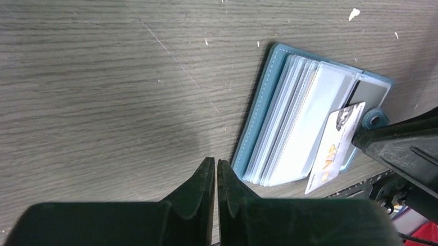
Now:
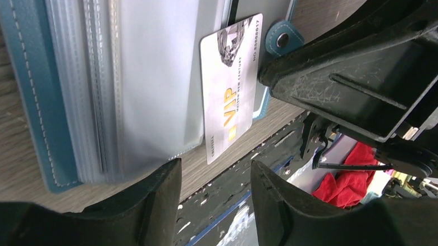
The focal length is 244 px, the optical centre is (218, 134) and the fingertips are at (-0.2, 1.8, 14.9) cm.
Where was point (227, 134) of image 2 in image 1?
[322, 176]
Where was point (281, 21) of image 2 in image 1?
[376, 108]
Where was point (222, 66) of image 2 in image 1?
[334, 130]
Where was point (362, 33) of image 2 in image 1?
out of view
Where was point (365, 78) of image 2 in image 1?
[437, 155]
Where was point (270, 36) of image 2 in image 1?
[366, 117]
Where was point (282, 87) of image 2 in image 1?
[373, 148]
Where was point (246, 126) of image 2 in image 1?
[334, 174]
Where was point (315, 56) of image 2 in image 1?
[400, 132]
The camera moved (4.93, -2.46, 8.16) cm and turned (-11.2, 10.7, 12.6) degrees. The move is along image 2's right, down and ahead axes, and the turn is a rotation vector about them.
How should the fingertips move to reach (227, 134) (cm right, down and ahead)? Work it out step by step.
Same point in image 1: (322, 176)
Lens distortion: small
With the camera's turn undone = (322, 176) rotated by (11.2, -10.7, -12.6) degrees = (272, 110)
Disparity in x = 272 - 227 = 45 px
Pixels from centre = 272 - 218 = 54 px
Depth = (focal length · move right - pixels from centre · move ahead) / disparity = (244 · 4.93 - 54 · 8.16) / 45 = (1202.92 - 440.64) / 45 = 762.28 / 45 = 16.9 cm
Right of the camera = (x - centre x) · depth / focal length = (227 - 218) · 16.9 / 244 = 0.6 cm
Down from the camera = (y - centre y) · depth / focal length = (134 - 134) · 16.9 / 244 = 0.0 cm
Offset = (right, down, depth) - fingertips = (0.6, 0.0, 16.9) - (-0.2, 1.8, 14.9) = (0.8, -1.8, 2.0) cm
Would the fingertips close on that exact spot? no
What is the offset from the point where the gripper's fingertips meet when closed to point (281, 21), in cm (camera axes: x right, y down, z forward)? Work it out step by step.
Same point in image 1: (376, 108)
Lens distortion: small
With the camera's turn undone = (376, 108) rotated by (11.2, -10.7, -12.6) degrees = (310, 35)
Disparity in x = 310 - 281 = 29 px
Pixels from centre = 310 - 218 = 92 px
Depth = (focal length · move right - pixels from centre · move ahead) / disparity = (244 · 4.93 - 92 · 8.16) / 29 = (1202.92 - 750.72) / 29 = 452.2 / 29 = 15.6 cm
Right of the camera = (x - centre x) · depth / focal length = (281 - 218) · 15.6 / 244 = 4.0 cm
Down from the camera = (y - centre y) · depth / focal length = (21 - 134) · 15.6 / 244 = -7.2 cm
Offset = (right, down, depth) - fingertips = (4.0, -7.2, 15.6) - (-0.2, 1.8, 14.9) = (4.2, -9.0, 0.7) cm
Would the fingertips close on that exact spot? no
